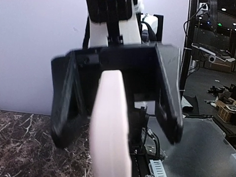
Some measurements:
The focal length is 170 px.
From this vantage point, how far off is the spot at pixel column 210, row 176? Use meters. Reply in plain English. The camera is 0.450 m from the spot at pixel column 210, row 176.
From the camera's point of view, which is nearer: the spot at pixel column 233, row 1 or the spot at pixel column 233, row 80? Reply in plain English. Should be the spot at pixel column 233, row 1.
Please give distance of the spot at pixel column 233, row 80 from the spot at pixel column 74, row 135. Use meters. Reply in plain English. Somewhere around 6.119 m.
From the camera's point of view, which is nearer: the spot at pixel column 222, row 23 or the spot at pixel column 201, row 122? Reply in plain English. That would be the spot at pixel column 201, row 122.
